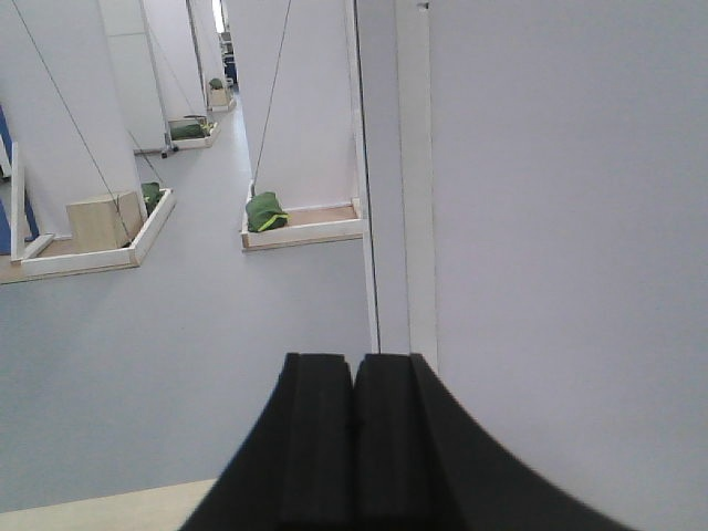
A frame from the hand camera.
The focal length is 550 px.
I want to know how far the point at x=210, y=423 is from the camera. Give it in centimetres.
It's 154.0 centimetres away.

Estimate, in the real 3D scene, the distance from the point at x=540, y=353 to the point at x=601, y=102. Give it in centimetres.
Best guess: 26.6 centimetres.

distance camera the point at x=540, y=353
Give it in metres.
0.603 metres from the camera.

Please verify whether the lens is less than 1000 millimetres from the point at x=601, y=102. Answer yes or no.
Yes.

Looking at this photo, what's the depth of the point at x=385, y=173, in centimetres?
Depth: 50.8 centimetres.

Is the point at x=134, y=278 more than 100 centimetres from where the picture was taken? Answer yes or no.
Yes.

